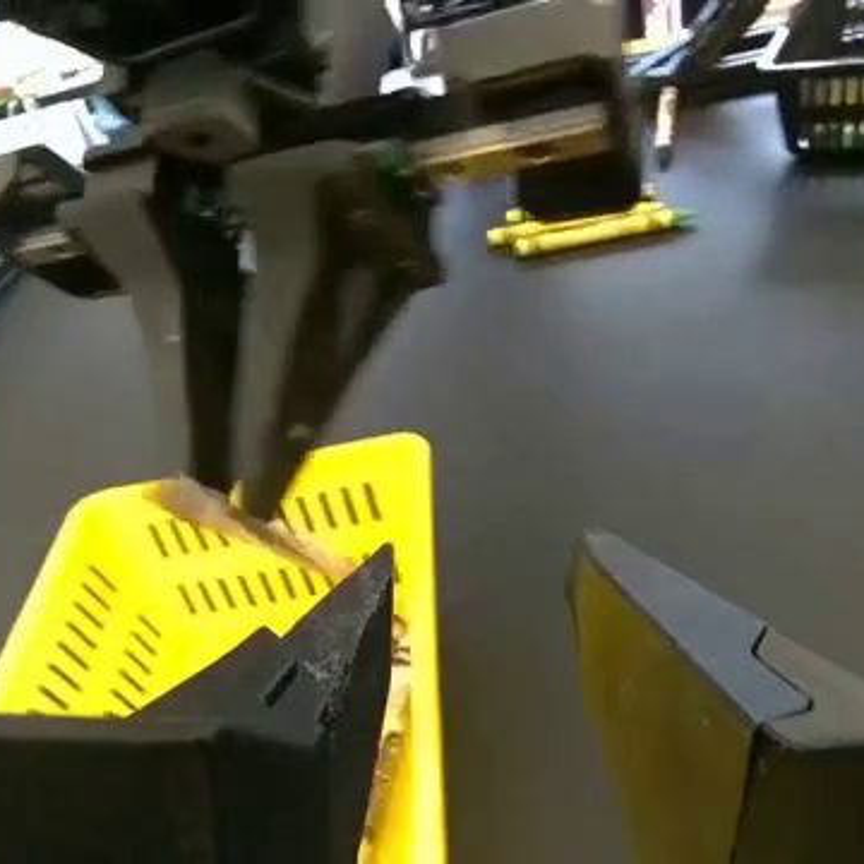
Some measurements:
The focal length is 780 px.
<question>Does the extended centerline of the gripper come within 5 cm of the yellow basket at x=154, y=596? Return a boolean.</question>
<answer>false</answer>
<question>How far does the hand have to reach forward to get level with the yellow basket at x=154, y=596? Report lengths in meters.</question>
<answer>0.123 m</answer>
